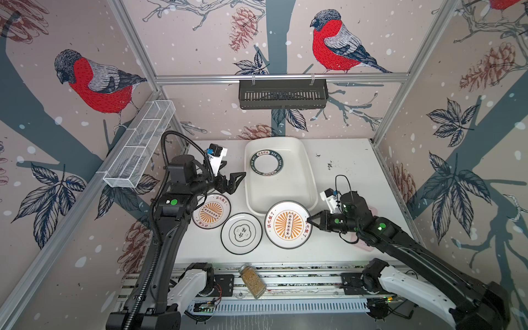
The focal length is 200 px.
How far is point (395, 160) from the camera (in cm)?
107.6
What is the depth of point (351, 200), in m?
0.59
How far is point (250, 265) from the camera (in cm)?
81.7
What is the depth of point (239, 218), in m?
0.91
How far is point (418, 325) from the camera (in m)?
0.68
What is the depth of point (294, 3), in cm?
75.9
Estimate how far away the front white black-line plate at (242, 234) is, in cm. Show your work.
True size ≈ 18.3 cm
Edges: (227, 219), (256, 248)
Apparent size = √((256 - 227)² + (248 - 219)²) = 41 px
Depth = focal length × true size / apparent size = 200 × 18.3 / 41 = 89.3 cm
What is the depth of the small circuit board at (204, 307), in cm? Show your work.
True size ≈ 7.9 cm
Edges: (193, 307), (214, 307)
Apparent size = 214 - 193 = 21 px
Depth = focal length × true size / apparent size = 200 × 7.9 / 21 = 75.2 cm
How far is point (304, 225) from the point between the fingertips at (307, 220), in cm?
2.2
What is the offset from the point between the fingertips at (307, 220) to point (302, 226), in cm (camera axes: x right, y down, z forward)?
-1.9, 2.2, -0.6
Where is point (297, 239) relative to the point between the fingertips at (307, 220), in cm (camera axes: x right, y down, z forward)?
-4.0, 6.2, -2.5
